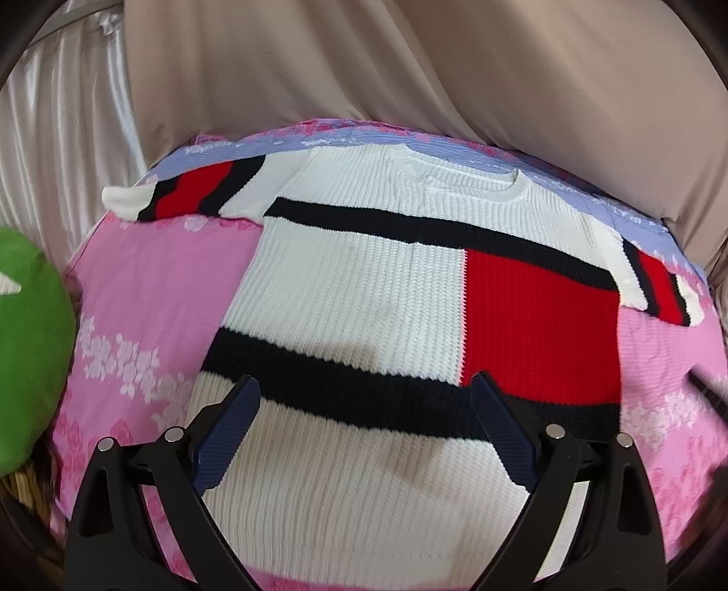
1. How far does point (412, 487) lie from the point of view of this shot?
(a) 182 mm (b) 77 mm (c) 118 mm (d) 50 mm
a
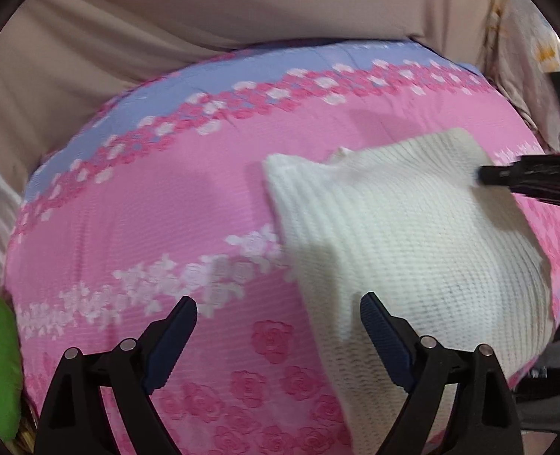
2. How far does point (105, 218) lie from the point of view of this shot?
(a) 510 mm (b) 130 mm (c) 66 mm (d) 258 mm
d
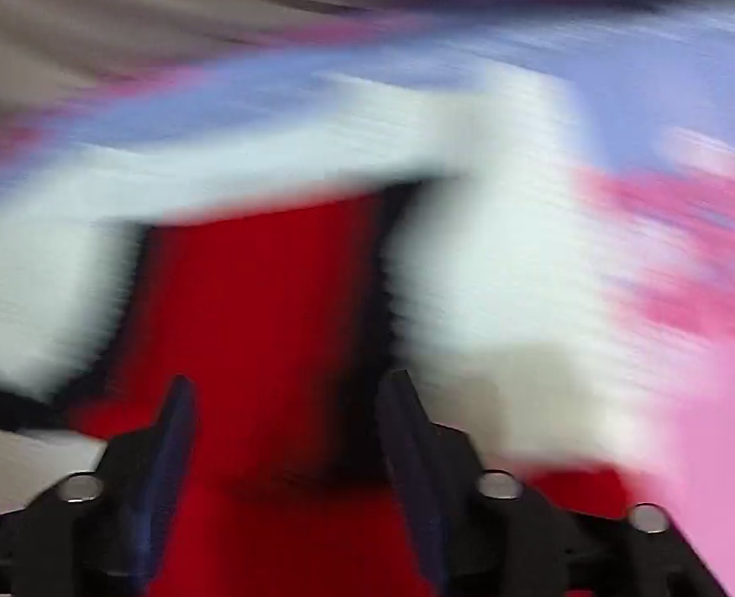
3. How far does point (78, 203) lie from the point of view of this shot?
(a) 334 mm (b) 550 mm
a
